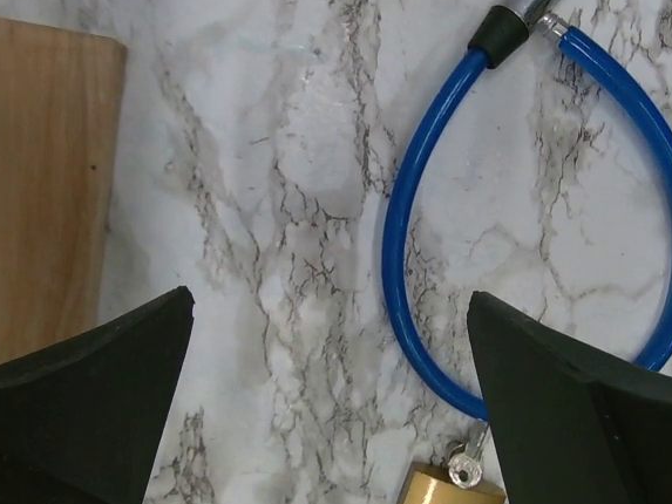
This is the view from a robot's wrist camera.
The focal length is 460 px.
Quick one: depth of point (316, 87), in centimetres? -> Roughly 25 centimetres.
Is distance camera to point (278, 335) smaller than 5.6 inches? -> Nope.
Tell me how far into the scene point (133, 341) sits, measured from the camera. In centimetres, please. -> Roughly 11 centimetres.
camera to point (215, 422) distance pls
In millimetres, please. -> Roughly 276 millimetres.
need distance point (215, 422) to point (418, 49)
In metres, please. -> Roughly 0.24 metres.
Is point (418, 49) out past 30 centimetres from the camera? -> Nope.
